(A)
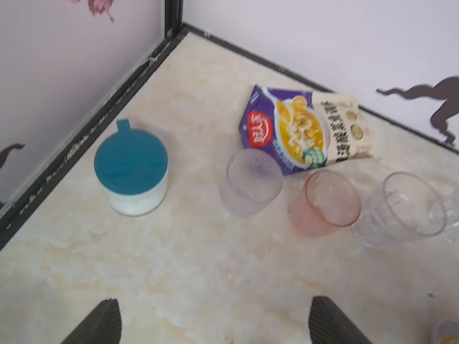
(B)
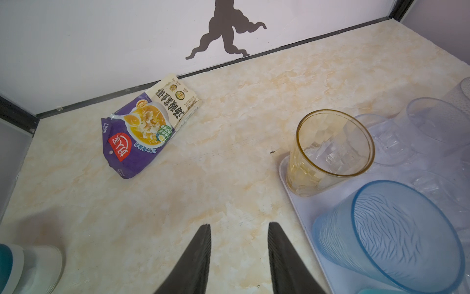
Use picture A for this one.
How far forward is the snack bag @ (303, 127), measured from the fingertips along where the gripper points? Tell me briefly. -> Close to 39.1 cm.
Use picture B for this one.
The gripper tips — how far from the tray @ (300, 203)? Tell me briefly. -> approx 22.9 cm
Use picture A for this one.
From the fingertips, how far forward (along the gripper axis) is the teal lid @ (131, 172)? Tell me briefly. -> Close to 21.4 cm.
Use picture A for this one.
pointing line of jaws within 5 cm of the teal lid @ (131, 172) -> nope
